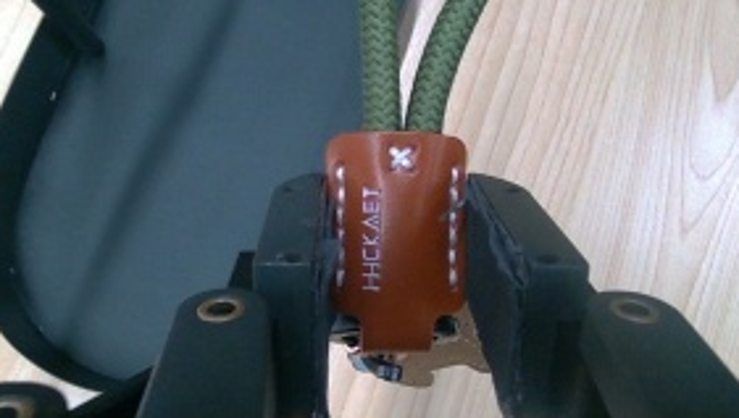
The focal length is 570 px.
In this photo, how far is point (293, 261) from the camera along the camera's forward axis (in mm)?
81

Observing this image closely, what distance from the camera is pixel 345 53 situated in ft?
0.95

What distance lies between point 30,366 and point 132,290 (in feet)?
0.19

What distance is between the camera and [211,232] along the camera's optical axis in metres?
0.27

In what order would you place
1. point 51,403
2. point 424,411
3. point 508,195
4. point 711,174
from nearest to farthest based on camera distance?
point 51,403
point 508,195
point 424,411
point 711,174

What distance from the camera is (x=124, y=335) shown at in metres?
0.27

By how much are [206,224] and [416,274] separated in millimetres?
193

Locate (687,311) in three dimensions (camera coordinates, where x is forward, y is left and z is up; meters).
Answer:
(0.275, -0.154, -0.050)

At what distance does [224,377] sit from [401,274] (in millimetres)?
45

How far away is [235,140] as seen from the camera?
0.28m

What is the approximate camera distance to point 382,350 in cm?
10.4

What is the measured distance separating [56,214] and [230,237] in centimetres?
8.5

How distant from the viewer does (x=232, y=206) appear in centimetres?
27.7

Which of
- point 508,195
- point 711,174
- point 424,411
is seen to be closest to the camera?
point 508,195

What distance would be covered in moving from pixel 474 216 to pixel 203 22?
236 millimetres

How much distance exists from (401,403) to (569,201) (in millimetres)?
128

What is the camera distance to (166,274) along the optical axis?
0.887 feet

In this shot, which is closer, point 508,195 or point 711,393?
point 711,393

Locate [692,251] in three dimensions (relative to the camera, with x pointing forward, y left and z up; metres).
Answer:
(0.280, -0.158, -0.021)

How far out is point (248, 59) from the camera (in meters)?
0.29

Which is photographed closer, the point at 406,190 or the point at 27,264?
the point at 406,190

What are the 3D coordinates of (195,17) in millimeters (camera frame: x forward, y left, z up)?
(291, 88, 97)

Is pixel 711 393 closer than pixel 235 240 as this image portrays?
Yes
